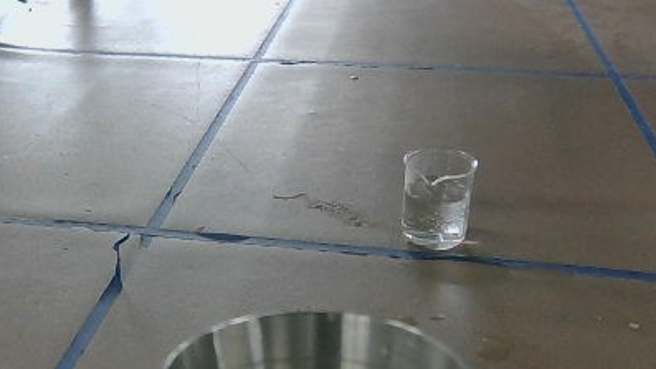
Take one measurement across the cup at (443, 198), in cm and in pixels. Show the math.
Actual size ≈ 4.5 cm
Edge pixels: (404, 197), (470, 199)
Size in the image = √((470 - 404)² + (199 - 197)²) = 66 px
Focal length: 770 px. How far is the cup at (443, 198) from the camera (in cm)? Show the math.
Depth = focal length × actual size / size in the image = 770 × 4.5 / 66 = 52.5 cm
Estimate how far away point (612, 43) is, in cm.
93.0
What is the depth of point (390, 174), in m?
0.65
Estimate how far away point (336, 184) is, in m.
0.63
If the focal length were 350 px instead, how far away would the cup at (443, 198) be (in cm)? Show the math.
Depth = focal length × actual size / size in the image = 350 × 4.5 / 66 = 23.9 cm
